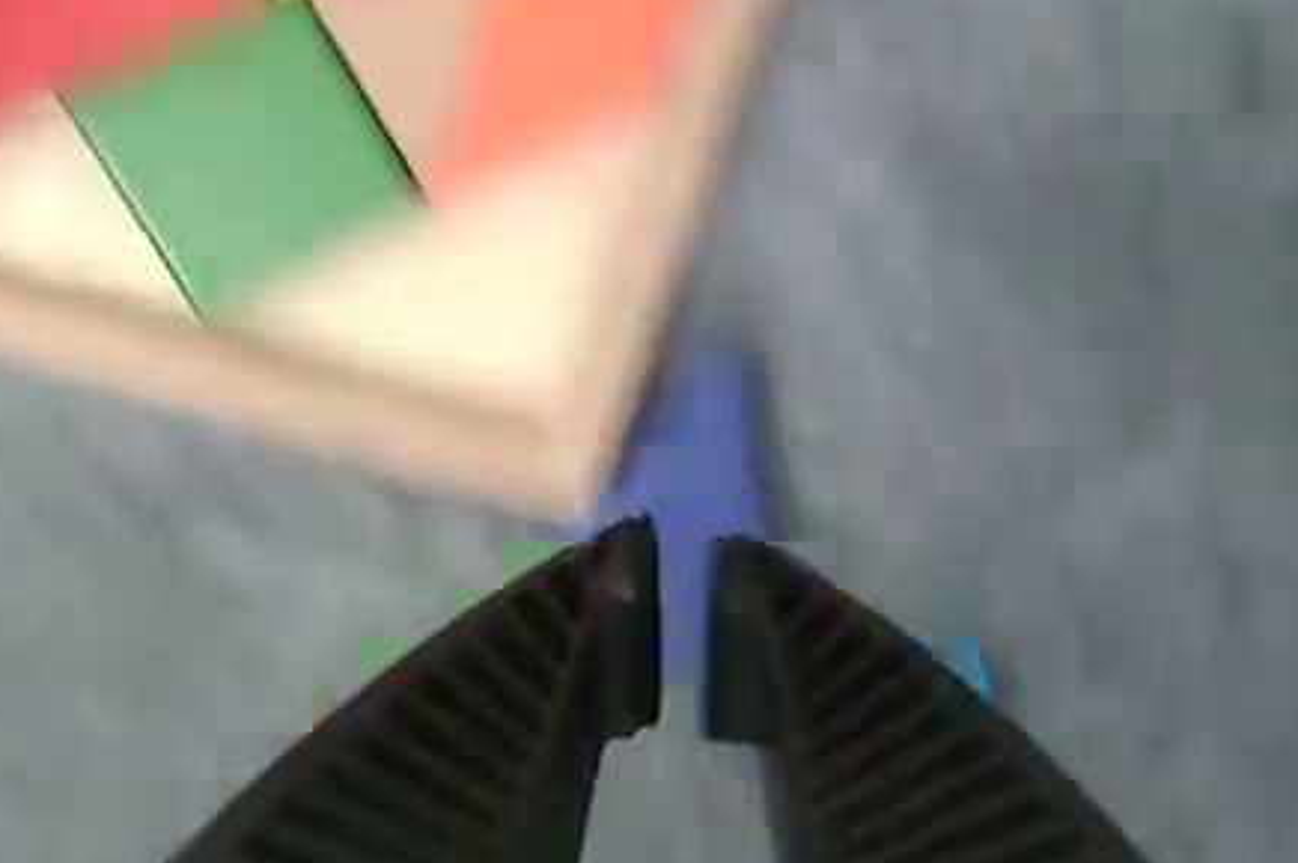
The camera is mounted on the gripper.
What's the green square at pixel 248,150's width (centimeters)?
3.4 centimeters.
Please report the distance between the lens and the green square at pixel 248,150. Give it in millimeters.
179 millimeters.
